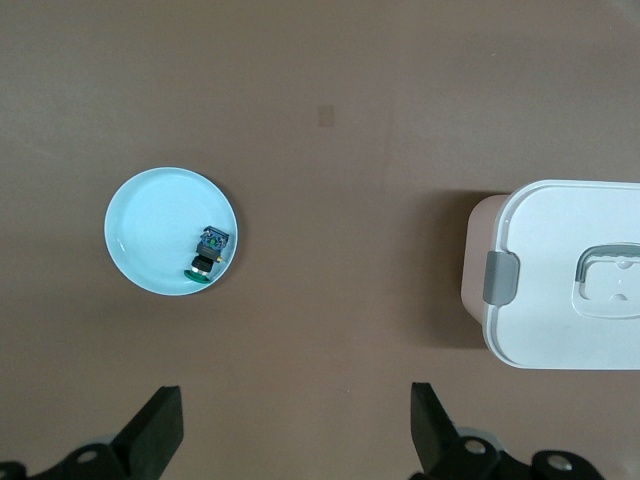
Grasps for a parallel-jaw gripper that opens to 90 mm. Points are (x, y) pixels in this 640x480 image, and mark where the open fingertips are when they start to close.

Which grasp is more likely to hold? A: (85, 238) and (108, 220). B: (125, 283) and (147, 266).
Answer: B

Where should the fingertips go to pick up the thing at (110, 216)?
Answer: [[186, 254], [207, 292]]

